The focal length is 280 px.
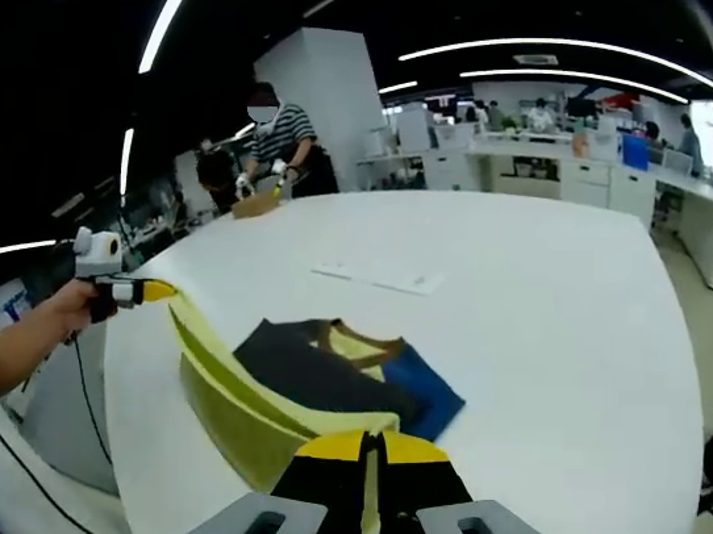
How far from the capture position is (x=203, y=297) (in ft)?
2.138

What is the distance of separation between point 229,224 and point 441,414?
1.501 m

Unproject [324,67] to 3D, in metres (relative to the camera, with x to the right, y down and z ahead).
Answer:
(-0.367, -2.227, 2.499)

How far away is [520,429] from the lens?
0.195 meters

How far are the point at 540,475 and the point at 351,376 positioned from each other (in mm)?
231

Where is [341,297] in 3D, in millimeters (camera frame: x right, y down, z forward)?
(-27, 54, 488)

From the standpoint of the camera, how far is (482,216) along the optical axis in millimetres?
668

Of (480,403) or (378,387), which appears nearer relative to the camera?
(480,403)

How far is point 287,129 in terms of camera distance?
1594 millimetres

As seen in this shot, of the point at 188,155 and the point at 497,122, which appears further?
the point at 188,155

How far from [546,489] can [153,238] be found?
5476 mm

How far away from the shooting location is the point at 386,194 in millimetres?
1073

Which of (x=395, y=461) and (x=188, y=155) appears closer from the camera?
(x=395, y=461)

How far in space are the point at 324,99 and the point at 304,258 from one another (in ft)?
8.358

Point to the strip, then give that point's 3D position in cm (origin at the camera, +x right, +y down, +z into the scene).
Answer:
[379,278], at (4.2, 2.1, 51.1)

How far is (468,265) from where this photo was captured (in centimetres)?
47.7

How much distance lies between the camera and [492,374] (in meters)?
0.263

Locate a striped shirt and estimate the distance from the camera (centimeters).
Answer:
[274,134], 158.5 centimeters

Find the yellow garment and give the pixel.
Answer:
(228, 384)

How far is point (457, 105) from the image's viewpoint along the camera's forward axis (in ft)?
13.281
